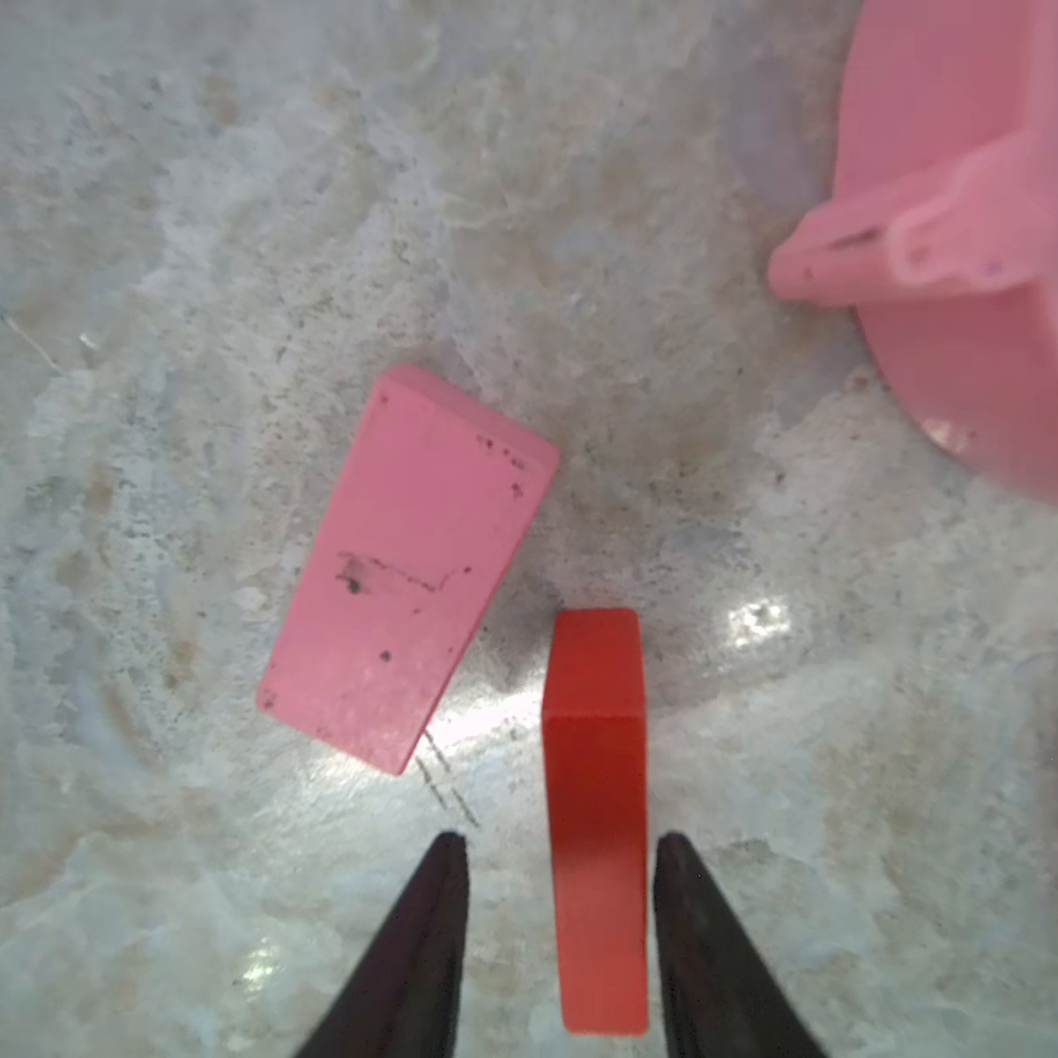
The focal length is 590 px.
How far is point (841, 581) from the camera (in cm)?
10.7
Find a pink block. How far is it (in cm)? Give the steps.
Location: (448, 475)
Edge pixels: (320, 530), (483, 611)
Apparent span = sqrt((483 - 320)^2 + (611 - 530)^2) = 182 px
Physical span ≈ 2.9 cm
Depth = focal length * physical span / apparent span = 590 * 2.9 / 182 = 9.4 cm
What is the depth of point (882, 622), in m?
0.109
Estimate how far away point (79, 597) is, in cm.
11.9
